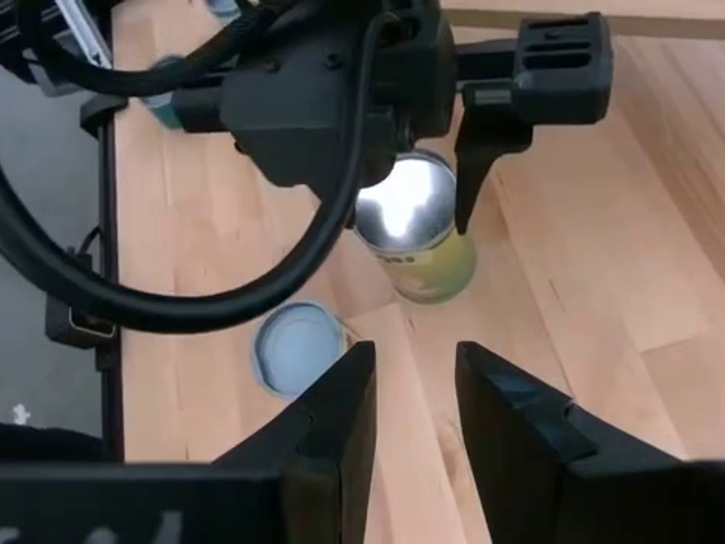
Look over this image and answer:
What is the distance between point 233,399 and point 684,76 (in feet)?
1.368

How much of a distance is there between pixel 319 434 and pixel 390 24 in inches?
4.58

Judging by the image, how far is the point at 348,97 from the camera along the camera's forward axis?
0.131 meters

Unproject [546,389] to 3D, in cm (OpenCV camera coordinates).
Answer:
(3.0, 1.9, 8.0)

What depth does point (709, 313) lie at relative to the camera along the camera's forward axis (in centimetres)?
29.6

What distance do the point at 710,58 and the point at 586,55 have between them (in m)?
0.279

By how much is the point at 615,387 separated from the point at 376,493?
166 millimetres

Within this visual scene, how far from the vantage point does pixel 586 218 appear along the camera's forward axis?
0.341m

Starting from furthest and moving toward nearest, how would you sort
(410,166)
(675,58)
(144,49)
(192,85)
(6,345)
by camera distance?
(6,345)
(144,49)
(675,58)
(410,166)
(192,85)

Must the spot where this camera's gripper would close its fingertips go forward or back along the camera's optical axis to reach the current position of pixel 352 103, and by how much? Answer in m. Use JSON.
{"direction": "forward", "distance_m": 0.019}

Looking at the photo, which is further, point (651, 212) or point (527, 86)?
point (651, 212)

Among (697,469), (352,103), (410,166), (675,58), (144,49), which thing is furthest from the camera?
(144,49)

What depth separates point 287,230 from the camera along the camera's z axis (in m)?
0.413

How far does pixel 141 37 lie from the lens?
1.861 ft

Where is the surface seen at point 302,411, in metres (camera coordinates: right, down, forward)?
(-0.009, 0.020, 0.072)

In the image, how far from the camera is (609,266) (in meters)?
0.325

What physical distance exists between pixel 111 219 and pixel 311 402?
47.3 cm

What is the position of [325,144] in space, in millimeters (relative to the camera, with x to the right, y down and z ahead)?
(-11, -37, 143)

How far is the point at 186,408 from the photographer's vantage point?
381 millimetres

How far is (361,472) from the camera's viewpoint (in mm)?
79

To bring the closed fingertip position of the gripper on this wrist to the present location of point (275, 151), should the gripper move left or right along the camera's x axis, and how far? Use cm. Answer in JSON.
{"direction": "left", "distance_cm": 4.0}

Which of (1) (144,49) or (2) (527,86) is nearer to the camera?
(2) (527,86)

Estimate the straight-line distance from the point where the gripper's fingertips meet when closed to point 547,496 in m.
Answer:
0.049

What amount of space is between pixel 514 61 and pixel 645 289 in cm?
21.0

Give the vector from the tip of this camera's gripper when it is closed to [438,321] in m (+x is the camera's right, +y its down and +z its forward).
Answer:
(0.041, 0.016, 0.237)

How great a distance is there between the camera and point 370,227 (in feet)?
0.900

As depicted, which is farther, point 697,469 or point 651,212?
point 651,212
